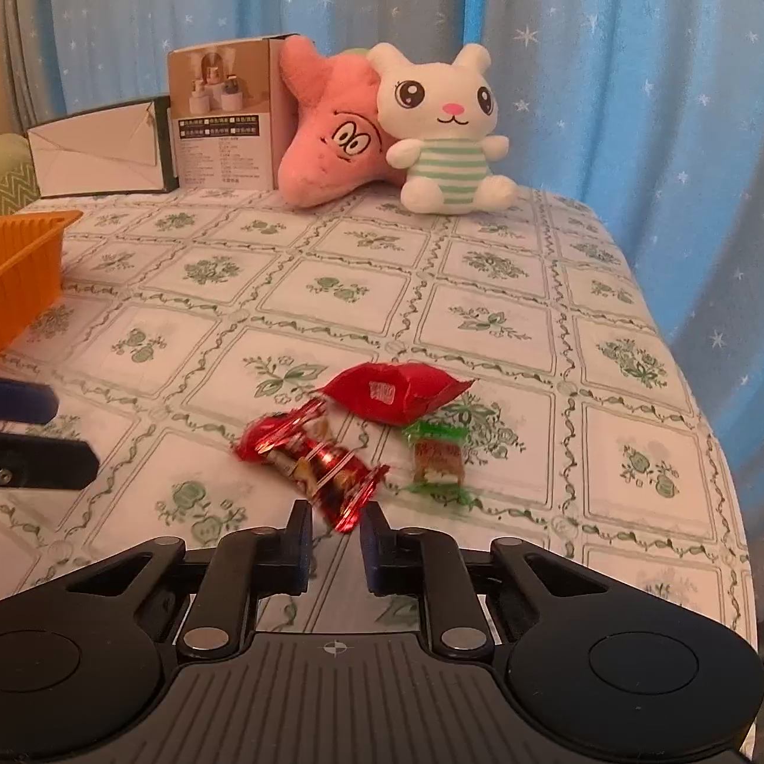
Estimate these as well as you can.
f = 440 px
Q: If a sonar at the camera pinged, whose echo would come back first, the white bunny plush at <441, 112> or the dark red snack packet at <389, 394>?
A: the dark red snack packet
Q: If the camera's view of one object were obstructed by the other after lining them up, which would be doing the obstructing, the white bunny plush at <441, 112> or the dark red snack packet at <389, 394>?
A: the dark red snack packet
